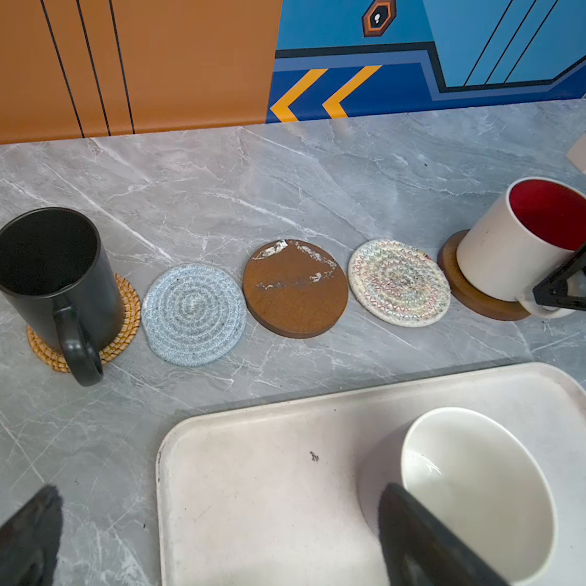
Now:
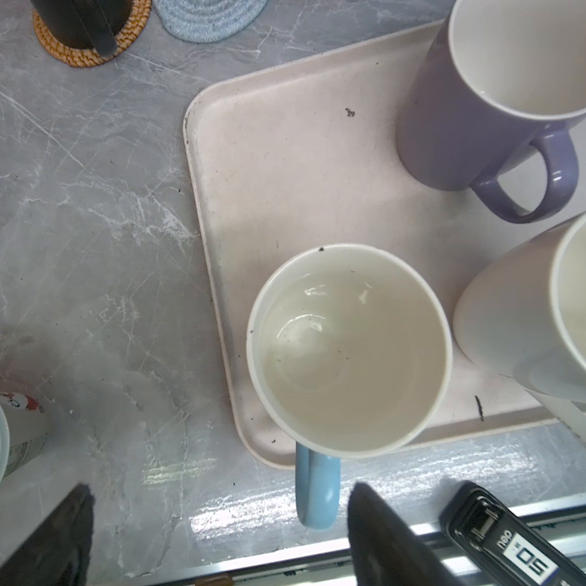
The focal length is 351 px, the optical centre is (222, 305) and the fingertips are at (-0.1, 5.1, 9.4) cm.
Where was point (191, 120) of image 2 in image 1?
[164, 450]
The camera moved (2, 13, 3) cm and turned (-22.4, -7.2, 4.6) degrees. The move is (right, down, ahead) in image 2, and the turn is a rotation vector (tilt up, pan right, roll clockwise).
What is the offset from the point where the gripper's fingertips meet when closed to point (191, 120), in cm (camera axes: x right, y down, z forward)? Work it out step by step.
Match in image 1: (164, 450)
Lens distortion: small, but non-square pixels can throw off triangulation
Estimated depth ≈ 27.4 cm
Right of the camera ≈ -2.4 cm
Down from the camera ≈ -13.5 cm
Offset = (right, down, depth) - fingertips = (-2.4, -13.5, 27.4) - (-0.1, 5.1, 9.4) = (-2.3, -18.6, 18.0) cm
Would closing now pinch that exact spot? no
